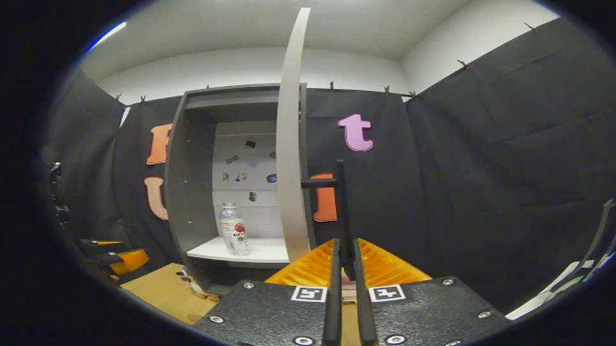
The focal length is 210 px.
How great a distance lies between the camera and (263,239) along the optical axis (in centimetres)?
62.6

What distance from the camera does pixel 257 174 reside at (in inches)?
26.68

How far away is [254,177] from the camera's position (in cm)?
67.4

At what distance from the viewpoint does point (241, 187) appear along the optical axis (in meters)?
0.665

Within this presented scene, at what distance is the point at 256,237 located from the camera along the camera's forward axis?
63.6cm

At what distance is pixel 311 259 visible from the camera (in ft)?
0.378

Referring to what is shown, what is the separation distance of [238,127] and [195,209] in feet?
1.190

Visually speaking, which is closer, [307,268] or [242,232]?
[307,268]

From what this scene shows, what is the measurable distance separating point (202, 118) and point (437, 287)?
0.678 meters

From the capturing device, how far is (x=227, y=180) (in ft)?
2.179

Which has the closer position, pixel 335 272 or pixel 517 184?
pixel 335 272

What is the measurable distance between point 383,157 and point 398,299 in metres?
1.089

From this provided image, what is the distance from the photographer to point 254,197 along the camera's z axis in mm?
664

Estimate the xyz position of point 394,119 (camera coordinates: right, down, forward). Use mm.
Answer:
(513, -367, 1105)

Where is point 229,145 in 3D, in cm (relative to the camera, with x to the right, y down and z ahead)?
(-28.4, -10.6, 68.3)

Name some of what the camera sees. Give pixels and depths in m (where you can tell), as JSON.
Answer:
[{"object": "bottle", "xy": [232, 229], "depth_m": 0.396}, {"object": "door", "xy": [291, 151]}, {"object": "cabinet", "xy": [189, 183], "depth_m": 0.479}]

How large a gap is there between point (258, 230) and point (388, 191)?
0.716m

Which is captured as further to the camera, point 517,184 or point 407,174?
point 407,174
